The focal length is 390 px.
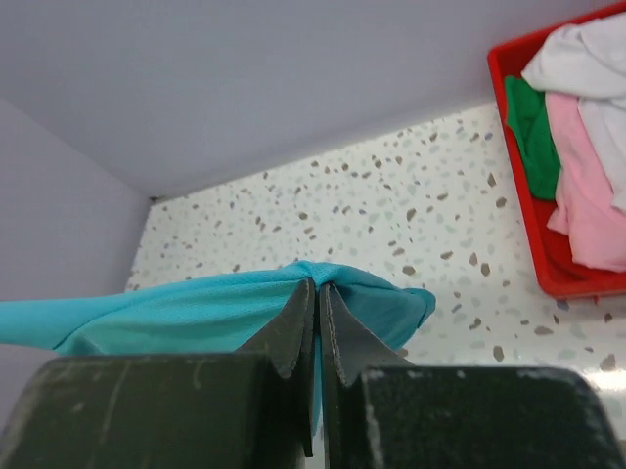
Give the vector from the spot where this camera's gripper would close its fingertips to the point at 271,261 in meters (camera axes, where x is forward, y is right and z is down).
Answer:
(0.602, -0.095, 0.023)

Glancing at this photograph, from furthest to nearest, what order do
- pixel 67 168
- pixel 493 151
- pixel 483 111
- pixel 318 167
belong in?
pixel 67 168 → pixel 318 167 → pixel 483 111 → pixel 493 151

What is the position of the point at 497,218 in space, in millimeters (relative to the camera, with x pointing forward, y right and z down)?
(579, 267, -34)

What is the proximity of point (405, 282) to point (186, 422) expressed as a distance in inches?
23.26

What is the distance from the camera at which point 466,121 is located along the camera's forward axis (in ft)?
2.251

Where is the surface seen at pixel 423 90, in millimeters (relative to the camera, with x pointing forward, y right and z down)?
(709, 189, -278)

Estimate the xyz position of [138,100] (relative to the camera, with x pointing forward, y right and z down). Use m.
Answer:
(0.769, -0.368, -0.283)

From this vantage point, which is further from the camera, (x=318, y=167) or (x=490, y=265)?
(x=318, y=167)

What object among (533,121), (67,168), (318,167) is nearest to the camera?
(533,121)

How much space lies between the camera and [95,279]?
90.3 cm

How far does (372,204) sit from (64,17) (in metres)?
0.602

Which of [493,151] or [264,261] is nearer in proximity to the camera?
[493,151]

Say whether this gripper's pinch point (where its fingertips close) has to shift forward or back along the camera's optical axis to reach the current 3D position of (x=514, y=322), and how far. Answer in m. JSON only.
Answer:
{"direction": "forward", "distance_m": 0.354}

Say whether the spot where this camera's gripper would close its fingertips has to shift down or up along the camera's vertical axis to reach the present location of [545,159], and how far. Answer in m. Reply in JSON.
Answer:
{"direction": "up", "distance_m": 0.134}

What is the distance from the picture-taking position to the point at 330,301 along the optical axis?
0.114 m

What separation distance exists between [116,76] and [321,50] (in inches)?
15.50

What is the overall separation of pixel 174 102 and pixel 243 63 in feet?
0.598

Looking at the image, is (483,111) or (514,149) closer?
(514,149)

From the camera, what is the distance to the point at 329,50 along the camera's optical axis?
650 mm

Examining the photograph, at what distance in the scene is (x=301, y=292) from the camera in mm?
124

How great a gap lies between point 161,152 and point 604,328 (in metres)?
0.901

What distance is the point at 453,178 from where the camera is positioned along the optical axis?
64.5 centimetres

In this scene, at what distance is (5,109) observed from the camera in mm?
792

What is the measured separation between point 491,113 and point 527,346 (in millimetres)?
402

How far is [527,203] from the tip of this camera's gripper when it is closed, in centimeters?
43.4

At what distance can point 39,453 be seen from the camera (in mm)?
29

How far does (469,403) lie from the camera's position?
0.031 metres
